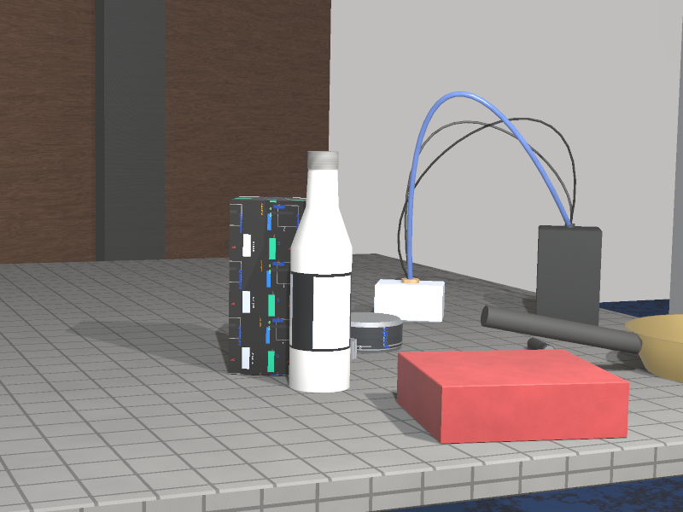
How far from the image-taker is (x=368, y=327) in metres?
1.425

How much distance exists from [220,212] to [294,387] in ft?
13.842

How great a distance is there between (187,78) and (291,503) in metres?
4.323

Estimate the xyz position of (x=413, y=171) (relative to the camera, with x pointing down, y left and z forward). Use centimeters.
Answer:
(-10.9, -9.2, 162.1)

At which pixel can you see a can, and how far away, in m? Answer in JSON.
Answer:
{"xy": [376, 332], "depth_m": 1.427}

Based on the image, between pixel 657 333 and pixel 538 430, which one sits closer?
pixel 538 430

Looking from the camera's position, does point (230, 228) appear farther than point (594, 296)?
No

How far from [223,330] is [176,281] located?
480 mm

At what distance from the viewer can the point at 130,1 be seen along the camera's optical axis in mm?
3633

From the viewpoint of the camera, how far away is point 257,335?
1292 millimetres

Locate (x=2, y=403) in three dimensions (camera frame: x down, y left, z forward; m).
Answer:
(0.134, 0.308, 1.153)

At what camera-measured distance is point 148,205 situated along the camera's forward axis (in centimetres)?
371.7

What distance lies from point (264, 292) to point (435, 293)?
41.8 centimetres

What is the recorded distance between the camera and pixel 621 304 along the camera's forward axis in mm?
6767

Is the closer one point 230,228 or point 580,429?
point 580,429

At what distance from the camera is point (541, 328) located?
129.8 centimetres

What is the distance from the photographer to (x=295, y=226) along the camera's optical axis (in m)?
1.277

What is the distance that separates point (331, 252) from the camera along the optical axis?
120.8 cm
